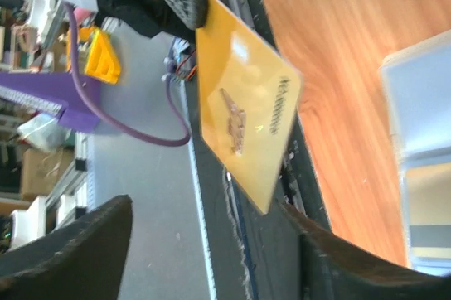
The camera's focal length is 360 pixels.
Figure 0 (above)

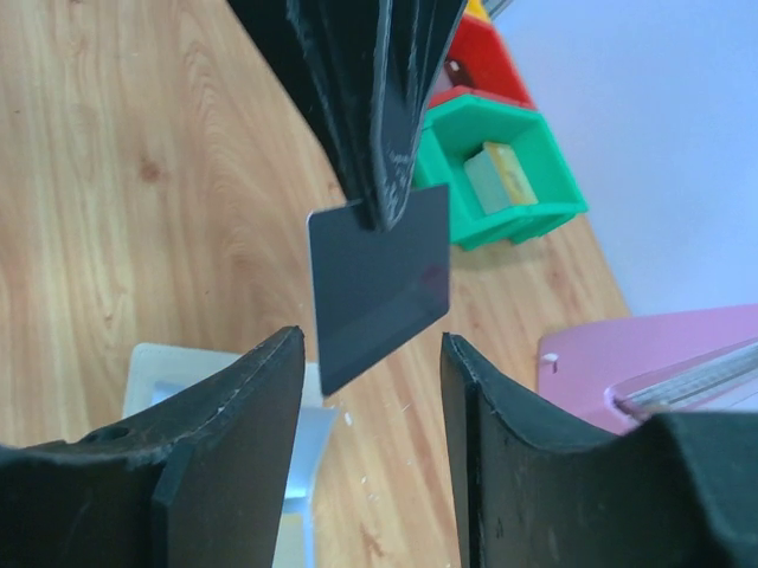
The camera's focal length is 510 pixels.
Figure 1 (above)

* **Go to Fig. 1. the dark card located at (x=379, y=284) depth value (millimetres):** 163
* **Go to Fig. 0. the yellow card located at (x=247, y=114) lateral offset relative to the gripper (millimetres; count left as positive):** -18
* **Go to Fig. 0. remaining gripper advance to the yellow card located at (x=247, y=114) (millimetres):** 15
